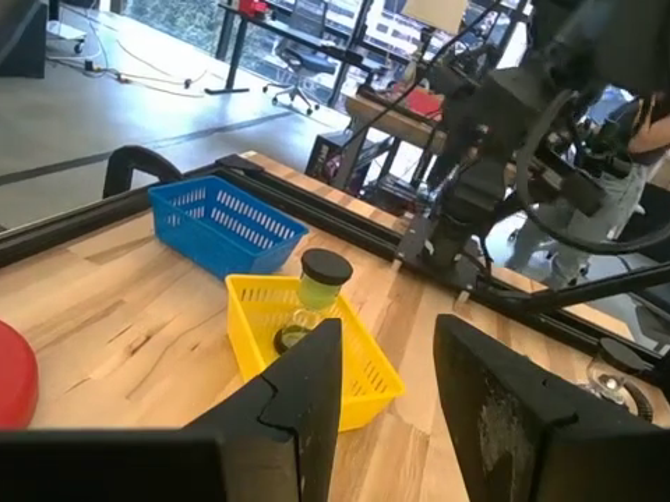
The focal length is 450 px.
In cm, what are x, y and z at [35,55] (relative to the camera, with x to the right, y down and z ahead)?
(-210.4, -137.9, 324.2)

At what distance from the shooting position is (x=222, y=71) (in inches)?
192.18

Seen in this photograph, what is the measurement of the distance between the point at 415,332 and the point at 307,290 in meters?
0.196

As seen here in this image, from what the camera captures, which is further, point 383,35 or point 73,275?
point 383,35

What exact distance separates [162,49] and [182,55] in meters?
0.203

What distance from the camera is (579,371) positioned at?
1.909ft

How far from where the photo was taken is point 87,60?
3.772 m

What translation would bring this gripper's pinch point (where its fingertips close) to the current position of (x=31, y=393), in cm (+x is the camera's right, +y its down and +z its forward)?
(-20.9, 7.2, 18.5)

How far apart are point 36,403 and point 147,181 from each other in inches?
15.49

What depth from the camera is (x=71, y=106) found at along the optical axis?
3088 millimetres

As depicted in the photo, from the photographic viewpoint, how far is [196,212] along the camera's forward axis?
1.890ft

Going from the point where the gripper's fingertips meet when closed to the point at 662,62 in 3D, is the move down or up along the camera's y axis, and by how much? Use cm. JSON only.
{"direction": "up", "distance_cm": 13.1}

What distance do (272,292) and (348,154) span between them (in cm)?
170.9

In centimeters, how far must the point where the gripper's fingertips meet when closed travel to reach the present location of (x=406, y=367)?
38.2

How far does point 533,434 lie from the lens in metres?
0.060

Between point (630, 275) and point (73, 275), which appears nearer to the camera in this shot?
point (73, 275)

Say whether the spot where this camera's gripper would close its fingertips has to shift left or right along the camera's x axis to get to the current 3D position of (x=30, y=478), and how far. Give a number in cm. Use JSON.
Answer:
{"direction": "left", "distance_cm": 3.8}

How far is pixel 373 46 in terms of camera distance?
4.019 metres

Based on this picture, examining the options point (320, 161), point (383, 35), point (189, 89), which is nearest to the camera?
point (320, 161)

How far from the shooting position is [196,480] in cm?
3.6

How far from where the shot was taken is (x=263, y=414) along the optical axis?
61 mm

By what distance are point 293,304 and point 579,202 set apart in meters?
0.268

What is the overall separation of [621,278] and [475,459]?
618mm

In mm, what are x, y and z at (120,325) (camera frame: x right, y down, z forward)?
(-183, 64, 393)

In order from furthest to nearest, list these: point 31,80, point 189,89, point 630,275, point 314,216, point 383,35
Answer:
point 189,89 > point 383,35 > point 31,80 > point 314,216 > point 630,275

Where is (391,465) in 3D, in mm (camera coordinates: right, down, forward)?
(45, 172, 358)

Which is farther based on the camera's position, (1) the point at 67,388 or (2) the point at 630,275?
(2) the point at 630,275
